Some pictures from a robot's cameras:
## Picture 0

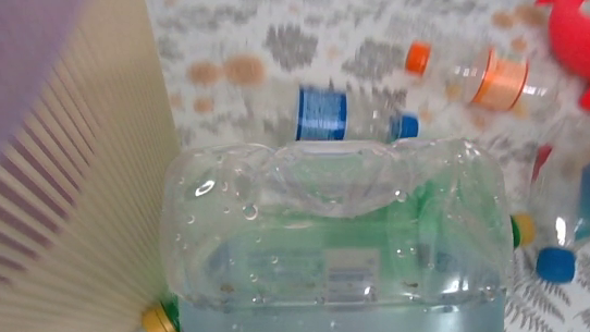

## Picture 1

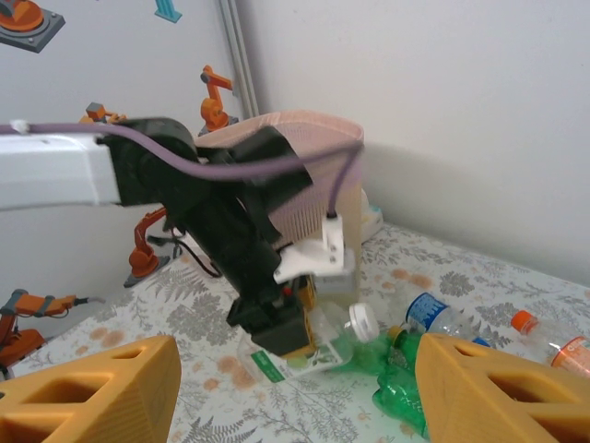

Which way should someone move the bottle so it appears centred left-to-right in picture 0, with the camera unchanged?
left
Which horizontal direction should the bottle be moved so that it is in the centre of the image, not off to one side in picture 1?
left
